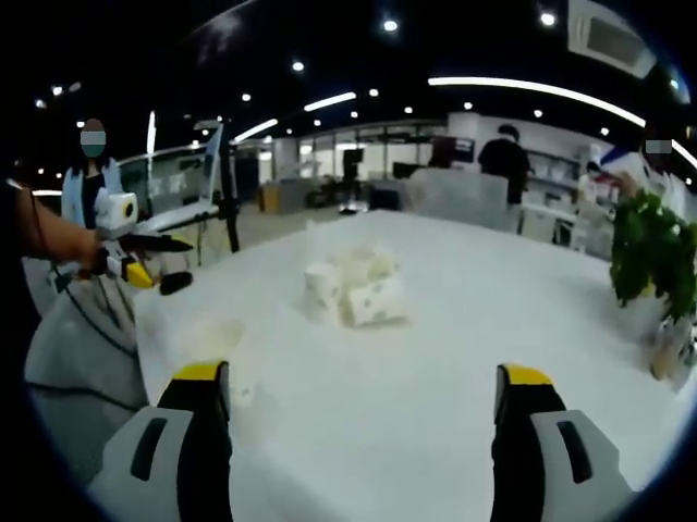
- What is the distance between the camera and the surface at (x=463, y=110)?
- Depth: 152.7 in.
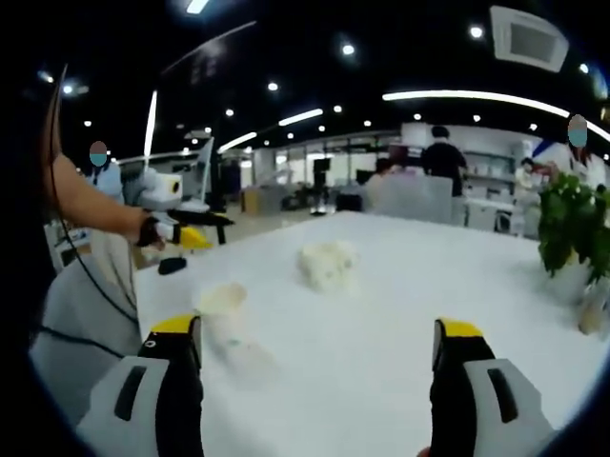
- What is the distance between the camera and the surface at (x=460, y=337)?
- Depth: 2.6 in.
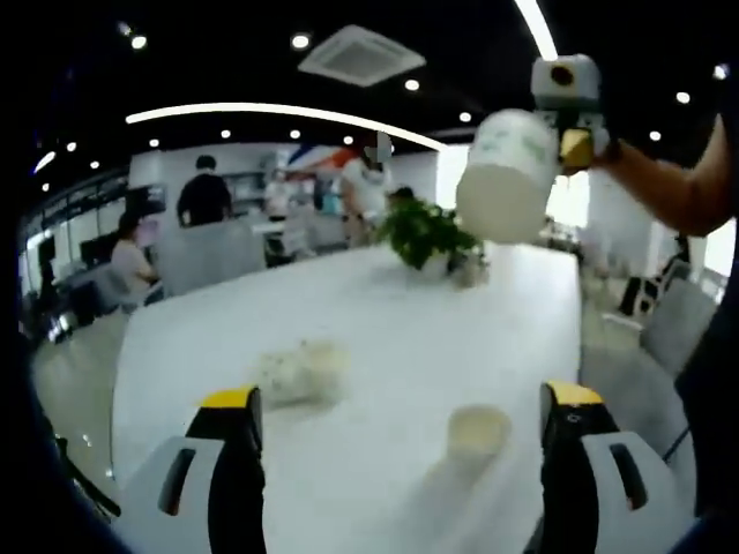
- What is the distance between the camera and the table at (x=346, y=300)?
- Depth: 29.4 in.
